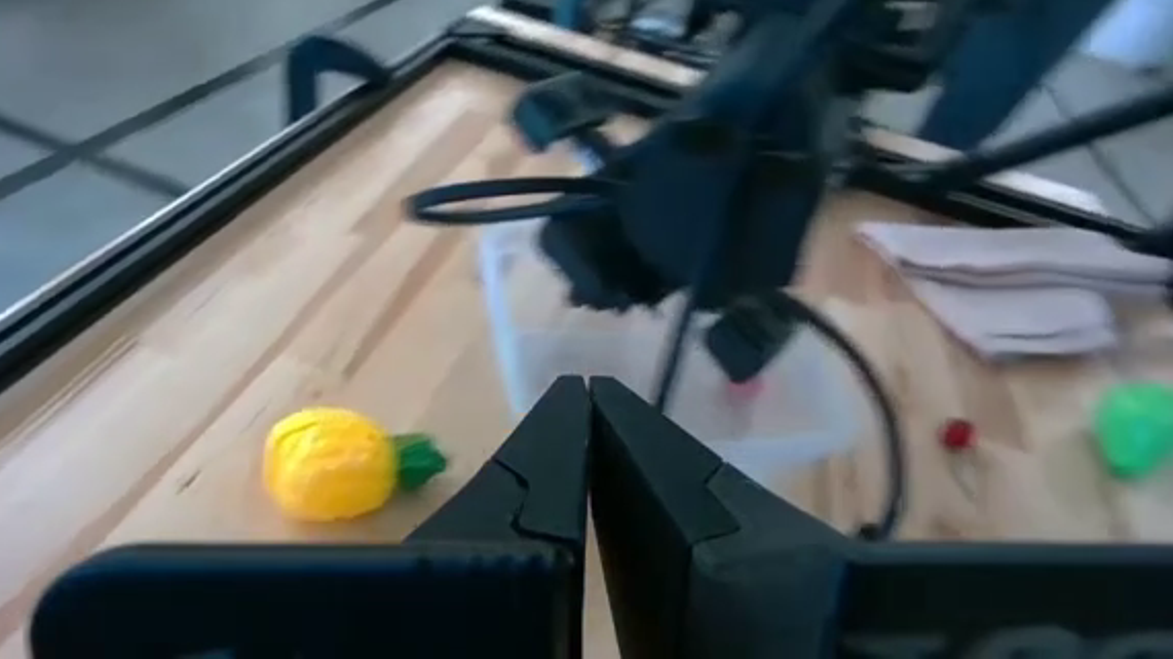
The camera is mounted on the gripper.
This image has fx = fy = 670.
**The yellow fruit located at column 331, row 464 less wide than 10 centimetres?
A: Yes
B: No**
A

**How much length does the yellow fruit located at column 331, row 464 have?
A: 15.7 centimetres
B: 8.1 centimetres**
B

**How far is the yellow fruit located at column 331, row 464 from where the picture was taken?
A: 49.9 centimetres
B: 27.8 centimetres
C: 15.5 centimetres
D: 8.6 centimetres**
B

